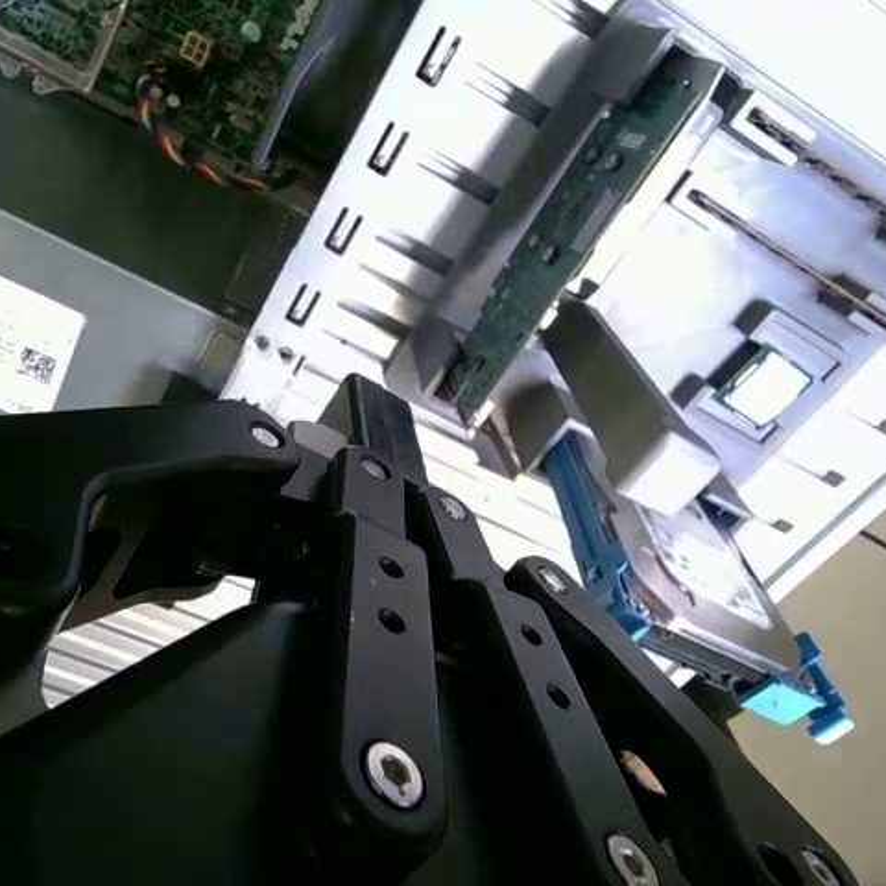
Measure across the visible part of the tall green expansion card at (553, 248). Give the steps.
Real size ≈ 15.3 cm
Endpoints: (450, 396), (676, 73)
Size in the image = √((676 - 450)² + (396 - 73)²) = 394 px
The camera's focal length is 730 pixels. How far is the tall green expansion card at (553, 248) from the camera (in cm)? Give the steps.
Depth = focal length · real size / size in the image = 730 · 15.3 / 394 = 28.3 cm
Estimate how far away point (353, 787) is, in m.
0.059
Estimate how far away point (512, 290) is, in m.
0.319
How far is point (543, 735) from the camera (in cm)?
7.4
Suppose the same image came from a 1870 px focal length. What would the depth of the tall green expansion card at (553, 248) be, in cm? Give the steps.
Depth = focal length · real size / size in the image = 1870 · 15.3 / 394 = 72.6 cm
